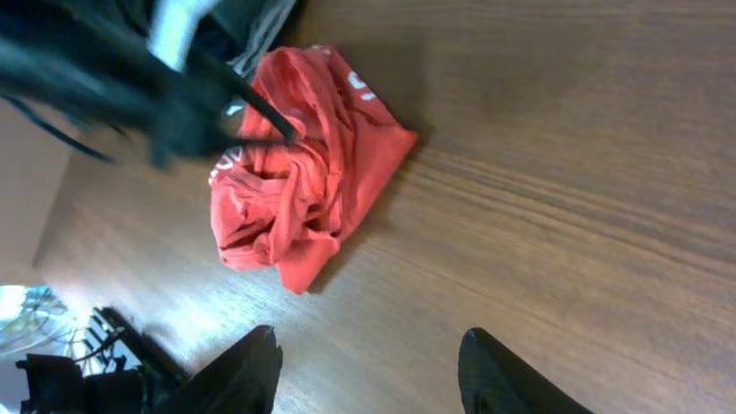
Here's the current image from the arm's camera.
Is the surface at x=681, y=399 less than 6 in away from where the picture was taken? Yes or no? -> no
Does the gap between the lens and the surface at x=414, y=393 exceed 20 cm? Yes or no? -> yes
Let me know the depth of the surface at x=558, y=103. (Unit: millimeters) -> Depth: 312 mm.
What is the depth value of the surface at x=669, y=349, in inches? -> 9.7 in.
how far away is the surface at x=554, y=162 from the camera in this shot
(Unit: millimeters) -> Somewhere near 305 mm.
